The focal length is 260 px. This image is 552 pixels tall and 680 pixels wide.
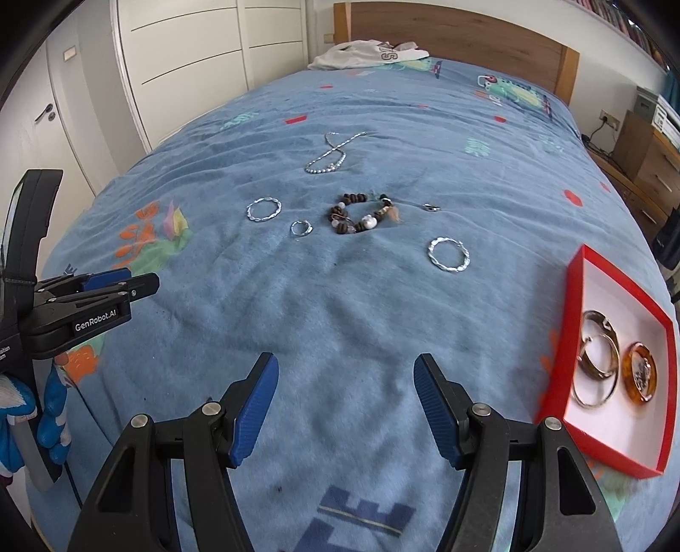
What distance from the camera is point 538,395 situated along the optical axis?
150 millimetres

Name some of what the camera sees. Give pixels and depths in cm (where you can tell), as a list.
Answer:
- blue patterned bedspread (340,322): 19.6 cm
- wooden headboard (467,38)

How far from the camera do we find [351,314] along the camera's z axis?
198 millimetres

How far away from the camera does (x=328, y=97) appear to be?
0.55m

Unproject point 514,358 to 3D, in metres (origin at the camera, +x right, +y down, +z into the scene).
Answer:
(0.130, 0.053, 0.168)

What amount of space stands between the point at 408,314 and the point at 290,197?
0.19 meters

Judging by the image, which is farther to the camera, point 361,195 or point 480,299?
point 361,195

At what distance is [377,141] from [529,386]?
1.248ft

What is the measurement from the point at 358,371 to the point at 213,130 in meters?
0.62

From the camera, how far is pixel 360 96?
0.55 meters

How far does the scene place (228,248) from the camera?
0.822 feet

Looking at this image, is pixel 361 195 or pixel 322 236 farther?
pixel 361 195

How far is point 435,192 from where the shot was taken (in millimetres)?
280

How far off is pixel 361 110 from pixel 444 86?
58.9cm

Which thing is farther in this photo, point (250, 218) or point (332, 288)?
point (250, 218)

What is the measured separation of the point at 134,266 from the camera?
0.25 metres

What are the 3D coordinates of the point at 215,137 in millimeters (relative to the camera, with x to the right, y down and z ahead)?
(-274, -319, 432)

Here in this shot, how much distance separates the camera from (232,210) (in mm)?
282
